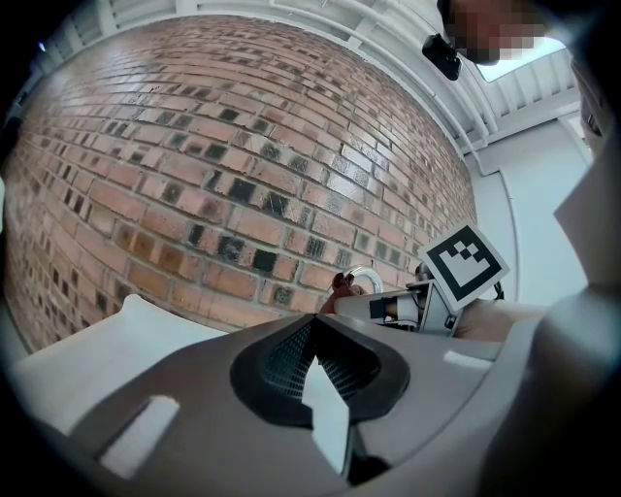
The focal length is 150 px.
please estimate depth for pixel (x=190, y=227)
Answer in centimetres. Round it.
About 24 centimetres
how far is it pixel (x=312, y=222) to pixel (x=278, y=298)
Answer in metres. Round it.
About 0.19 metres
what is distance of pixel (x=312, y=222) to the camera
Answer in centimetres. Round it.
About 34 centimetres
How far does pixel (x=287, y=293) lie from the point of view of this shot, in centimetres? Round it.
About 31 centimetres
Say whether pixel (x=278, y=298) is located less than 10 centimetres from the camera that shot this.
Nope
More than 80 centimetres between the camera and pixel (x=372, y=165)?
Nope
